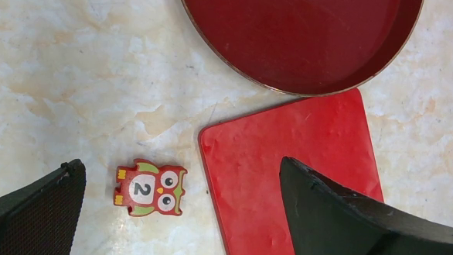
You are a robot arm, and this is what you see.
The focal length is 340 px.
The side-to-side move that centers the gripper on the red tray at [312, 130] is 15 cm right.
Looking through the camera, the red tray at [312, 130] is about 38 cm away.
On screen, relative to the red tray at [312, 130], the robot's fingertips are lower.
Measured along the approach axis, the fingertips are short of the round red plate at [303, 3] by 26 cm.
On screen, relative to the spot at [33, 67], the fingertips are lower.
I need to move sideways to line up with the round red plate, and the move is 14 cm right.
